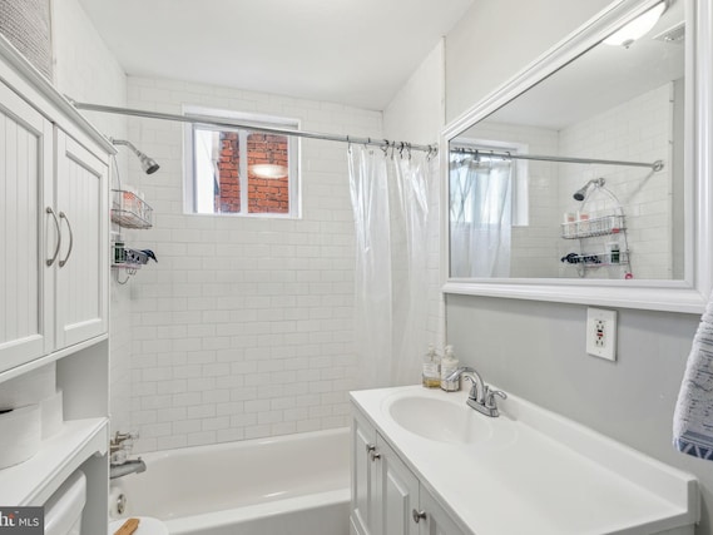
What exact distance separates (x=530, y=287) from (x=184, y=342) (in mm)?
2053

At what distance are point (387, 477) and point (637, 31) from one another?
4.87ft

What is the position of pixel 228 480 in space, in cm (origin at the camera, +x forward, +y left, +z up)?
(228, 80, -133)

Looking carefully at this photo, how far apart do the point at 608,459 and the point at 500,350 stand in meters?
0.54

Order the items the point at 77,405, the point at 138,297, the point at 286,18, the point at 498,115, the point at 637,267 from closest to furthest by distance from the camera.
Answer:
the point at 637,267 < the point at 77,405 < the point at 498,115 < the point at 286,18 < the point at 138,297

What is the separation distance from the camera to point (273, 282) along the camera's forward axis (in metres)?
2.51

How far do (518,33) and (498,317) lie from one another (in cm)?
111

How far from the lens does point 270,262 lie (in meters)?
2.50

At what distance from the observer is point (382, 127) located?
9.03 ft

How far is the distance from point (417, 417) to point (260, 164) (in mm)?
2018

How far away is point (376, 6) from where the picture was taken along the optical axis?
1693 mm

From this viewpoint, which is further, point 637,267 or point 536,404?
point 536,404

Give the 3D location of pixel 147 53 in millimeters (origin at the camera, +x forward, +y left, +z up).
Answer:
(2037, 1164, 1192)

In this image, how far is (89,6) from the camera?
1.70m

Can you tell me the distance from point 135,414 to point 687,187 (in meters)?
2.77

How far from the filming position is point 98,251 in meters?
1.17

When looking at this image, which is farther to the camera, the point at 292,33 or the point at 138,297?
the point at 138,297

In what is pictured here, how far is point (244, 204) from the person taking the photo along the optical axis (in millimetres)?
2588

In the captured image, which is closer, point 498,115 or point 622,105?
point 622,105

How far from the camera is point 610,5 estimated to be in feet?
3.25

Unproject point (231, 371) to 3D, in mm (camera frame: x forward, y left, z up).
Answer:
(2424, 830, -689)

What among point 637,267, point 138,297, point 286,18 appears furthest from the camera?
point 138,297

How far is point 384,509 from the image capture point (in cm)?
126
